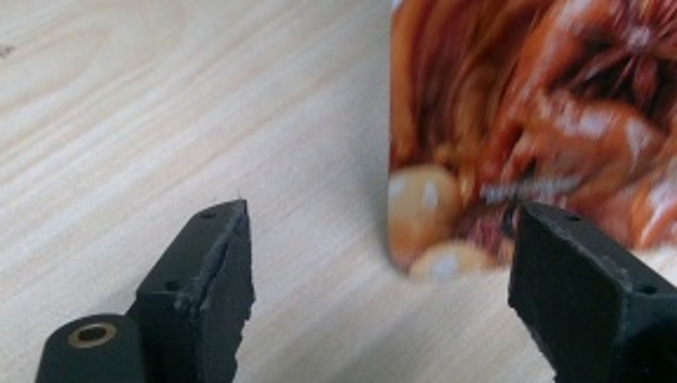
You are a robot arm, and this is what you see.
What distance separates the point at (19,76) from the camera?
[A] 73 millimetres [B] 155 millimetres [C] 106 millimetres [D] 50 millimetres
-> [B]
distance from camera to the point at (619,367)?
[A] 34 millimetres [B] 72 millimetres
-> [B]
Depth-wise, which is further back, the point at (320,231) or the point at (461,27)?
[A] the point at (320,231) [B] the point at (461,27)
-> [A]
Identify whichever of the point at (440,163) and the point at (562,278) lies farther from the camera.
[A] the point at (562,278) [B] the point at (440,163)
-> [B]
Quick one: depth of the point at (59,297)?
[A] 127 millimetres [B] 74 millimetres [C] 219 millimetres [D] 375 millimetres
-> [A]
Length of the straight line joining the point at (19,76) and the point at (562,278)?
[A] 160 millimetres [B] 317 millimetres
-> [A]
